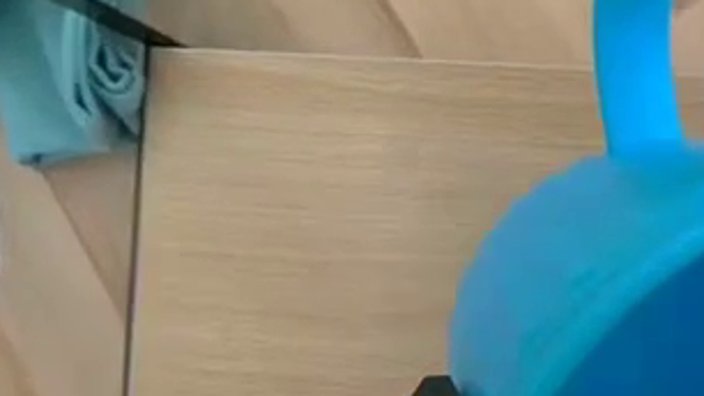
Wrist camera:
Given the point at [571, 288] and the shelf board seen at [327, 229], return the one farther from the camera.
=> The shelf board seen at [327, 229] sits farther back.
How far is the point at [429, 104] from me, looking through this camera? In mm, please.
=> The depth is 201mm.
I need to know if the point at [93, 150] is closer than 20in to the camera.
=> yes
